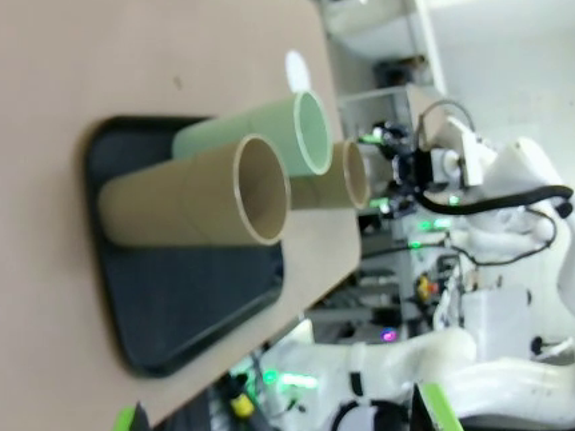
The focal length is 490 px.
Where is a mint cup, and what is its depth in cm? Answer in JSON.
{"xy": [292, 122], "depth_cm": 44.7}
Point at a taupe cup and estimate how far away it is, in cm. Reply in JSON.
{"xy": [222, 195], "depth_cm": 35.0}
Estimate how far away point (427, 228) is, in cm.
241.0
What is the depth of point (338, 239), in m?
0.96
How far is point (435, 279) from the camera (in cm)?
243.2
